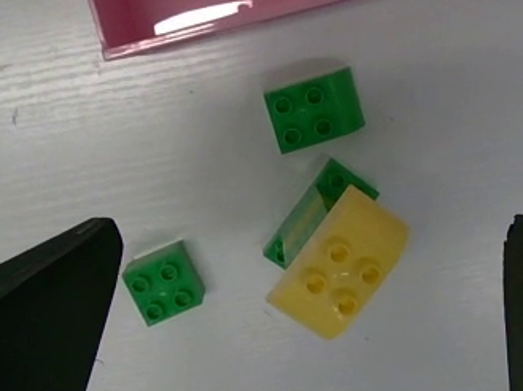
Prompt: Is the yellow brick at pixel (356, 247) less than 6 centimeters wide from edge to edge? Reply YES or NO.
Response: YES.

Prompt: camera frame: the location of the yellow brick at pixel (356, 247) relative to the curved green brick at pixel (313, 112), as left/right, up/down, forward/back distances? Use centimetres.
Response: Right 1.7 centimeters, down 6.0 centimeters and back 5.4 centimeters.

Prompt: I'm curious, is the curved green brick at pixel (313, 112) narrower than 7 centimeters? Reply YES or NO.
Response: YES.

